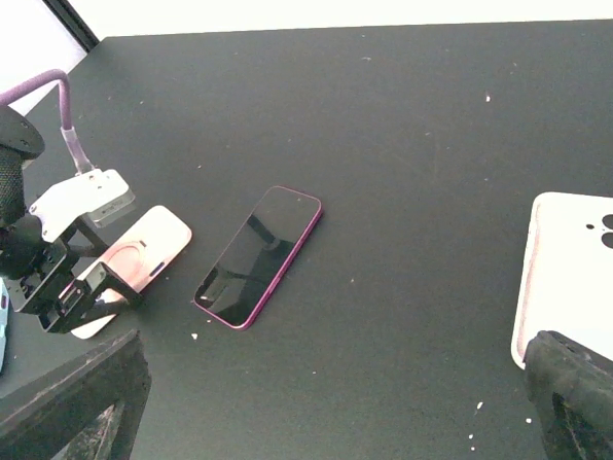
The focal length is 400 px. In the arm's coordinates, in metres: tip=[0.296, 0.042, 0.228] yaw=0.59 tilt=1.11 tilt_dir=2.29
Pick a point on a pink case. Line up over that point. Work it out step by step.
Pink case: pixel (248, 323)
Going straight down, the gripper lands at: (416, 455)
Error right in the picture ≈ -0.133 m
Error up in the picture ≈ 0.103 m
Picture right, in the arm's axes = (cos(yaw), sin(yaw)) = (cos(0.59), sin(0.59)) = (0.831, 0.556)
Picture up, in the arm's axes = (-sin(yaw), cos(yaw)) = (-0.556, 0.831)
Move = error right × picture right + error up × picture up = -0.133 × (0.831, 0.556) + 0.103 × (-0.556, 0.831) = (-0.168, 0.012) m
New position = tip + move = (0.296, 0.042) + (-0.168, 0.012) = (0.128, 0.054) m
Distance to move = √((-0.168)² + 0.012²) = 0.168 m
Lined up to begin with (within 0.02 m)? 0.168 ≥ 0.02, so no
